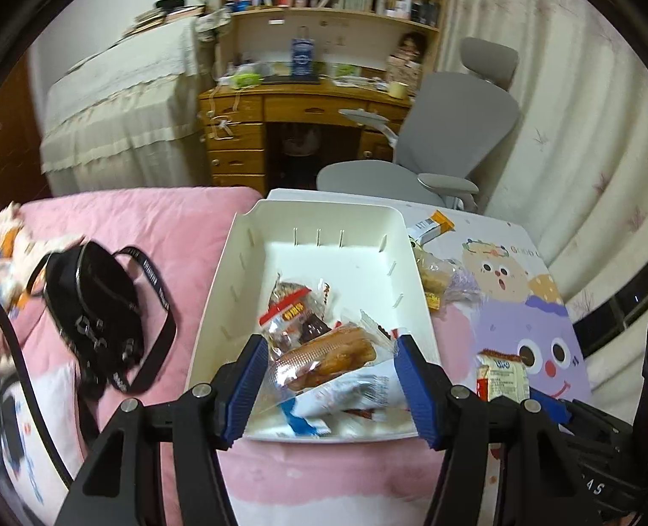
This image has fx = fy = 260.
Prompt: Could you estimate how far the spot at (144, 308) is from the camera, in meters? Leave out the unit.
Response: 0.478

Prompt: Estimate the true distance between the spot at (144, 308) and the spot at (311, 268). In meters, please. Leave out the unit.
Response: 0.394

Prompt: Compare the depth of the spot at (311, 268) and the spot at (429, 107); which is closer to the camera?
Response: spot at (311, 268)

